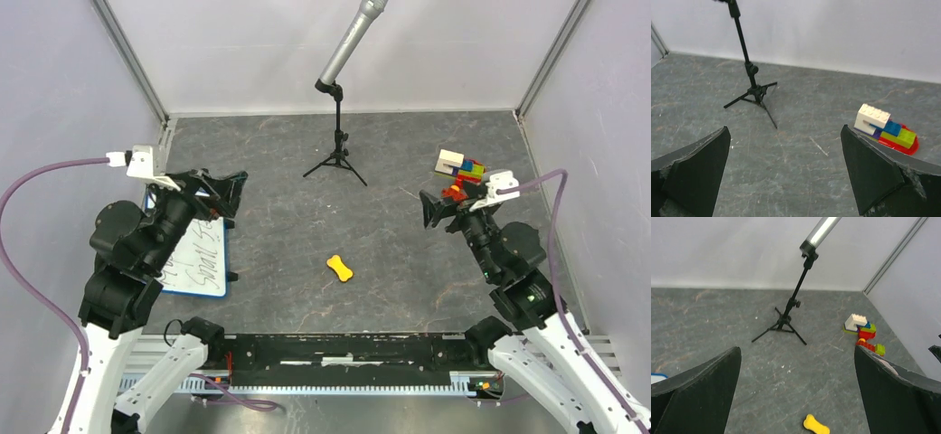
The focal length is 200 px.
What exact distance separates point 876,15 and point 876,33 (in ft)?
0.173

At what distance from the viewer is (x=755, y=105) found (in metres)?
0.591

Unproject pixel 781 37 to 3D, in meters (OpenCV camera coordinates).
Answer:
(-0.052, -0.248, 0.679)

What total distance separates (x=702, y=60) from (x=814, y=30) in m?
0.469

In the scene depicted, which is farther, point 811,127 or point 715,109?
point 715,109

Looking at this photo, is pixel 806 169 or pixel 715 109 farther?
pixel 715 109

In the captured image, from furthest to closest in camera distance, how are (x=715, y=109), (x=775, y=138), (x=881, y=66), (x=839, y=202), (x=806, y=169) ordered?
(x=881, y=66)
(x=715, y=109)
(x=775, y=138)
(x=806, y=169)
(x=839, y=202)

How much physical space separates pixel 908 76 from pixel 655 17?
3.218ft

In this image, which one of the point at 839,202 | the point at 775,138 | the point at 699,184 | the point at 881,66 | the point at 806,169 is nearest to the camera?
the point at 699,184

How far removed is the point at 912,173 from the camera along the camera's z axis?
0.222 ft

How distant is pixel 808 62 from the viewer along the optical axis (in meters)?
0.715

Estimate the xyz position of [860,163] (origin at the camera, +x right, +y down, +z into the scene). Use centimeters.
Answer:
(3.6, 3.1, 11.2)

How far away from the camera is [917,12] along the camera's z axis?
523 mm

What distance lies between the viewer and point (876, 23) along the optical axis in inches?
22.38

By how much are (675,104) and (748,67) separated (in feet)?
1.054

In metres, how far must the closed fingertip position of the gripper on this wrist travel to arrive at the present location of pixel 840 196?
0.319

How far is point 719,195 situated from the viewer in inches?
16.29

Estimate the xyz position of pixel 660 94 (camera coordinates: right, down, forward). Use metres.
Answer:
(-0.467, -0.049, 0.651)

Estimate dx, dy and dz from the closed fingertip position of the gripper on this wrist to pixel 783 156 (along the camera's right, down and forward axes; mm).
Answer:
(-21, 98, 323)

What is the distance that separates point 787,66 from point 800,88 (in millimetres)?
131

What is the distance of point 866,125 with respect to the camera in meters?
0.471

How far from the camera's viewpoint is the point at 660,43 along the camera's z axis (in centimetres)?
84.4

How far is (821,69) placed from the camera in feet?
2.290

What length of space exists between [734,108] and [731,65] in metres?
0.235

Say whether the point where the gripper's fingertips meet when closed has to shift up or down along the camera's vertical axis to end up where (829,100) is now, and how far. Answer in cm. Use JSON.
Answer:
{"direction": "up", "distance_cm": 4.1}

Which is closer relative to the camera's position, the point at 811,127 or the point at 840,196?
the point at 840,196

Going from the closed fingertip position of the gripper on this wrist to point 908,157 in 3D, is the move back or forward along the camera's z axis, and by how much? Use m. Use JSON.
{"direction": "back", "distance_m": 0.057}
